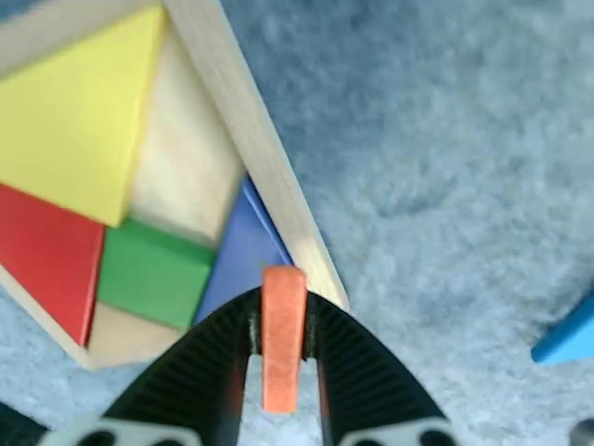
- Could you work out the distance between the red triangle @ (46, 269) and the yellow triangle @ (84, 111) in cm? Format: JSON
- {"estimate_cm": 6.6}
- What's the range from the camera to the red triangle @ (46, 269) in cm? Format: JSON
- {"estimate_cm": 14.9}
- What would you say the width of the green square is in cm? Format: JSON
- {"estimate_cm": 3.5}
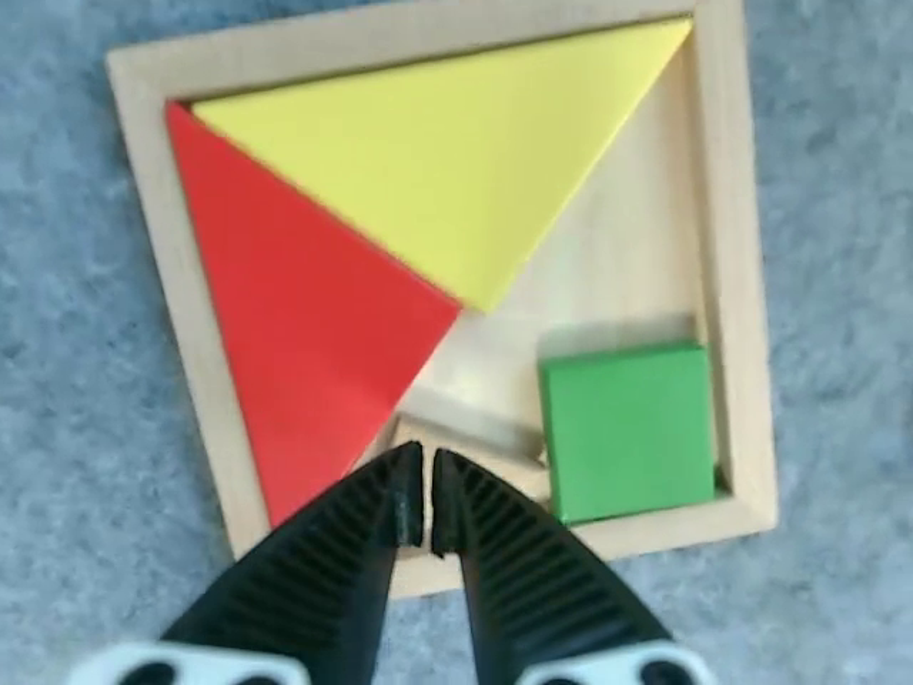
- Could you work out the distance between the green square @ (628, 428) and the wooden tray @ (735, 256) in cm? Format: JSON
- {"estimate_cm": 4.2}
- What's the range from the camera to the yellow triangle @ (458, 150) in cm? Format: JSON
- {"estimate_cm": 12.5}
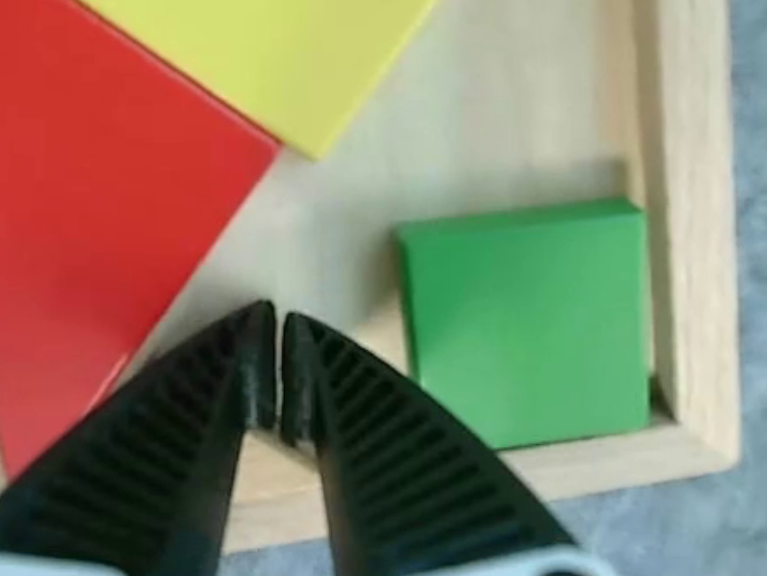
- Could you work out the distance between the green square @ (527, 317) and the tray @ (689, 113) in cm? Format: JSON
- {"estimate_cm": 3.6}
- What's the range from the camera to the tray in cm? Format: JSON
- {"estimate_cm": 11.0}
